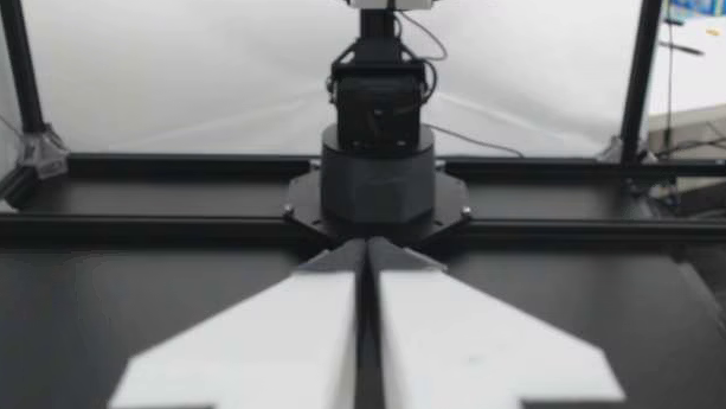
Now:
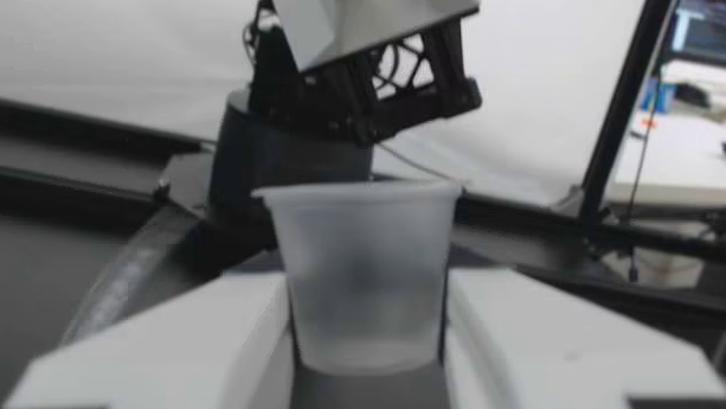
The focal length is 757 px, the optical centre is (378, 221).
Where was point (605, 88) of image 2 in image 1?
[629, 48]
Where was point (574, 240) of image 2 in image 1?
[618, 182]
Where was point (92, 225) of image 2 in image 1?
[247, 248]
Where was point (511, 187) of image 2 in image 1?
[563, 143]
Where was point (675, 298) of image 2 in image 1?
[695, 225]
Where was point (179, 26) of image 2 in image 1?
[274, 60]
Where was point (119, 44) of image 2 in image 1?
[232, 84]
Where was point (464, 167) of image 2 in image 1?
[523, 132]
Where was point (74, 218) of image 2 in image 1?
[233, 245]
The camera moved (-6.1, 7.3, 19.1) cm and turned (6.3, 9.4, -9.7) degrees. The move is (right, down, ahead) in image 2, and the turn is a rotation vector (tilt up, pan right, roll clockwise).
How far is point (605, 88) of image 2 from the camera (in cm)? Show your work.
Same point in image 1: (629, 48)
Lens distortion: small
Corrected for the turn = (629, 48) rotated by (-6.3, -9.4, 9.7) degrees = (512, 171)
Parallax in x = 512 − 605 = -93 px
Pixels from centre = 512 − 378 = 134 px
Depth = (focal length × move right − pixels from centre × move ahead) / parallax = (757 × (-6.1) − 134 × 19.1) / (-93) = (-4617.7 − 2559.4) / (-93) = -7177.1 / (-93) = 77.2 cm
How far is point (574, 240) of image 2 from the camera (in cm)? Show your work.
Same point in image 1: (618, 182)
Lens distortion: small
Corrected for the turn = (618, 182) rotated by (-6.3, -9.4, 9.7) degrees = (484, 294)
Parallax in x = 484 − 574 = -90 px
Pixels from centre = 484 − 378 = 106 px
Depth = (focal length × move right − pixels from centre × move ahead) / parallax = (757 × (-6.1) − 106 × 19.1) / (-90) = (-4617.7 − 2024.6) / (-90) = -6642.3 / (-90) = 73.8 cm
